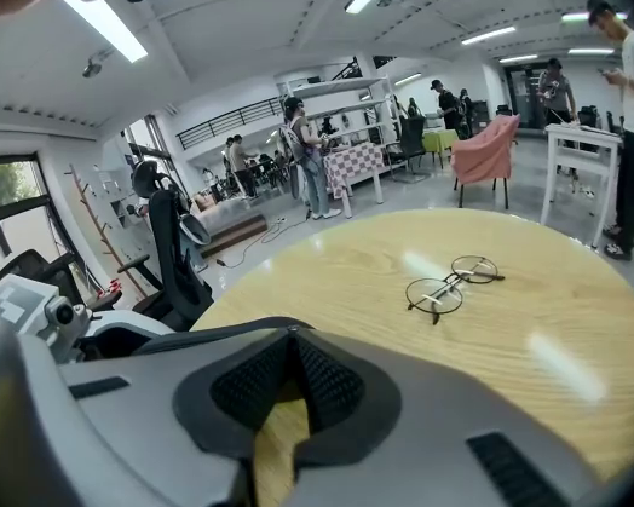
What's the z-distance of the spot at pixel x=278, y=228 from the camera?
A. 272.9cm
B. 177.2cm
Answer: A.
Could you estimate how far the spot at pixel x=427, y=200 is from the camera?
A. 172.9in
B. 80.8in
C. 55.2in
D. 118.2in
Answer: B.
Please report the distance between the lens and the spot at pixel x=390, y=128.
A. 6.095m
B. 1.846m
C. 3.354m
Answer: C.
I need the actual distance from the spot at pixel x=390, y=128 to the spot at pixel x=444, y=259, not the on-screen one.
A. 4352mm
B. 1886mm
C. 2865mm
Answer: A.
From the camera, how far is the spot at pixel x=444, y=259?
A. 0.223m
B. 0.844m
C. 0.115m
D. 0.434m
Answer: A.
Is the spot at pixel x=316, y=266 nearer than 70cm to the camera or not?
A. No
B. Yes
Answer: B.
